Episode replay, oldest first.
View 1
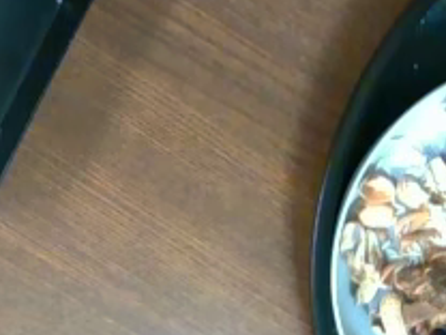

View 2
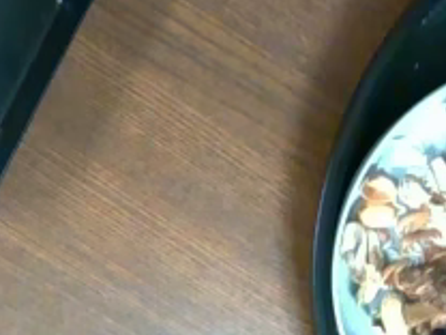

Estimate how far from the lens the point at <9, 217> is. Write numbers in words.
three hundred six millimetres

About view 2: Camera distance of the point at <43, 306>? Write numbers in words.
three hundred seventeen millimetres

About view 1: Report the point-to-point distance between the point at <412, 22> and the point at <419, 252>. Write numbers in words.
one hundred five millimetres

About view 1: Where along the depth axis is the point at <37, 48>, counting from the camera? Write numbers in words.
two hundred ninety-four millimetres

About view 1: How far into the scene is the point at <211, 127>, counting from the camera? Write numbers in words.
three hundred twenty-three millimetres

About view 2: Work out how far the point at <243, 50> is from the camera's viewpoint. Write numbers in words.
three hundred twenty-one millimetres

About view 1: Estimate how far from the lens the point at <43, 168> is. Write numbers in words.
three hundred six millimetres

